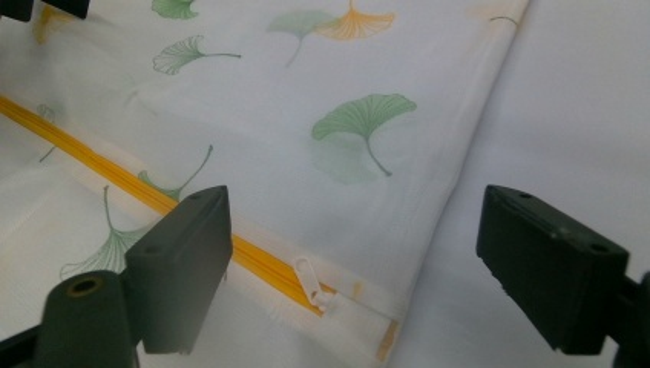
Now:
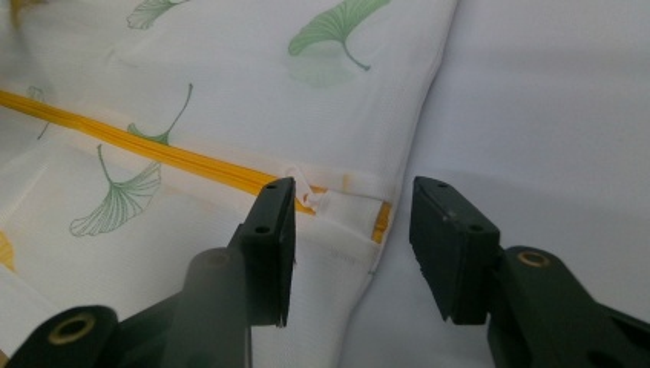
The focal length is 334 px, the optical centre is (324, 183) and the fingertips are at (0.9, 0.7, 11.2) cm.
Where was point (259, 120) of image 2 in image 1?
[273, 200]
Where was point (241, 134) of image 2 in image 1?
[253, 211]
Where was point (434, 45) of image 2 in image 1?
[453, 165]
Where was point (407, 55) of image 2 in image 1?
[425, 168]
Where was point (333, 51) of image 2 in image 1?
[356, 145]
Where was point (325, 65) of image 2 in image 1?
[347, 158]
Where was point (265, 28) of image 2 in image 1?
[291, 104]
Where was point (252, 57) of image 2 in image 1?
[274, 131]
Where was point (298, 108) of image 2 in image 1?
[313, 195]
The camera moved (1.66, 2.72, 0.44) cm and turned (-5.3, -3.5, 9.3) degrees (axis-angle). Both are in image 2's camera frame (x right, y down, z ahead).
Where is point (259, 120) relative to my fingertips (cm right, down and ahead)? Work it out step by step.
In image 1: (273, 200)
Lens distortion: small
With the camera's turn undone = (273, 200) rotated by (5.3, 3.5, -9.3) degrees = (295, 176)
Parallax in y = 176 - 120 = 56 px
Pixels from centre = 176 - 183 = -7 px
Depth = (focal length · move down - pixels from centre · move ahead) / parallax = (334 · 2.72 - (-7) · 0.44) / 56 = (908.48 - (-3.08)) / 56 = 911.56 / 56 = 16.3 cm
Right of the camera = (x - centre x) · depth / focal length = (259 - 324) · 16.3 / 334 = -3.2 cm
Down from the camera = (y - centre y) · depth / focal length = (120 - 183) · 16.3 / 334 = -3.1 cm
Offset = (right, down, depth) - fingertips = (-3.2, -3.1, 16.3) - (0.9, 0.7, 11.2) = (-4.1, -3.8, 5.1) cm
If I closed now, would that point be between the fingertips? no
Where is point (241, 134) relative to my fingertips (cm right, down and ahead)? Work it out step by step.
In image 1: (253, 211)
Lens distortion: small
With the camera's turn undone = (253, 211) rotated by (5.3, 3.5, -9.3) degrees = (277, 189)
Parallax in y = 189 - 134 = 55 px
Pixels from centre = 189 - 183 = 6 px
Depth = (focal length · move down - pixels from centre · move ahead) / parallax = (334 · 2.72 - 6 · 0.44) / 55 = (908.48 - 2.64) / 55 = 905.84 / 55 = 16.5 cm
Right of the camera = (x - centre x) · depth / focal length = (241 - 324) · 16.5 / 334 = -4.1 cm
Down from the camera = (y - centre y) · depth / focal length = (134 - 183) · 16.5 / 334 = -2.4 cm
Offset = (right, down, depth) - fingertips = (-4.1, -2.4, 16.5) - (0.9, 0.7, 11.2) = (-5.0, -3.1, 5.3) cm
If I closed now, would that point be between the fingertips? no
